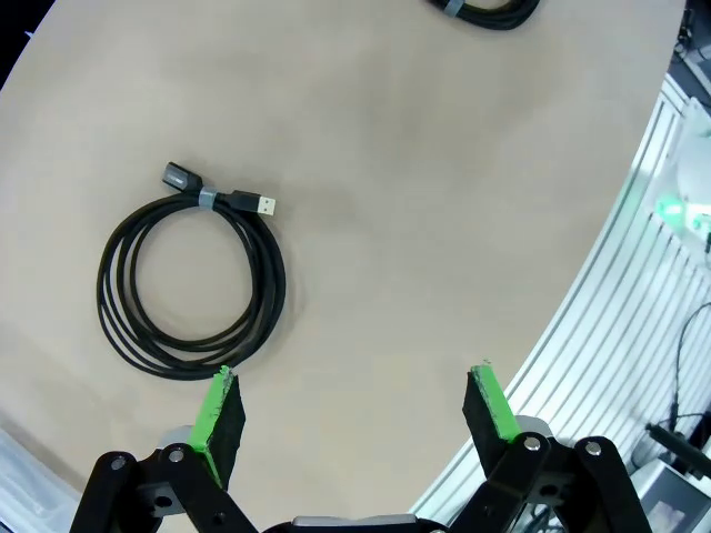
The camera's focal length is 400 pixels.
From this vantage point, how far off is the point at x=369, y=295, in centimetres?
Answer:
32.3 cm
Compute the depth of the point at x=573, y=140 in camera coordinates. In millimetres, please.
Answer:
316 mm
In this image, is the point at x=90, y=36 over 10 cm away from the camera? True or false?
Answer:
true
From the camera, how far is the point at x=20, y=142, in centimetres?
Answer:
28.5 cm
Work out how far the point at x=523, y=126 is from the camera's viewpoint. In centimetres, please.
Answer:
31.2 cm
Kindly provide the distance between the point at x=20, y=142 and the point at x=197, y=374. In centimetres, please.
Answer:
29.5 cm
